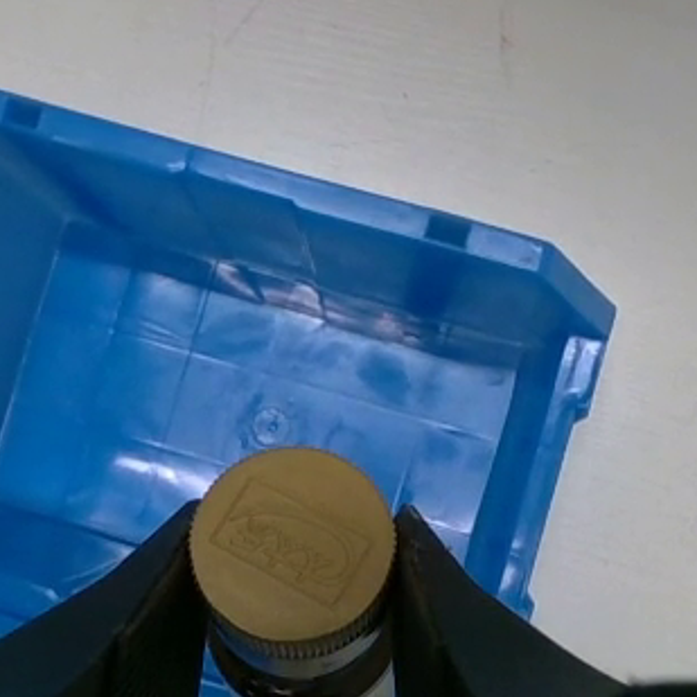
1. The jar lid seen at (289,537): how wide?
28 mm
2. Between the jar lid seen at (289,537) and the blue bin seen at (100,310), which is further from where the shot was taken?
the blue bin
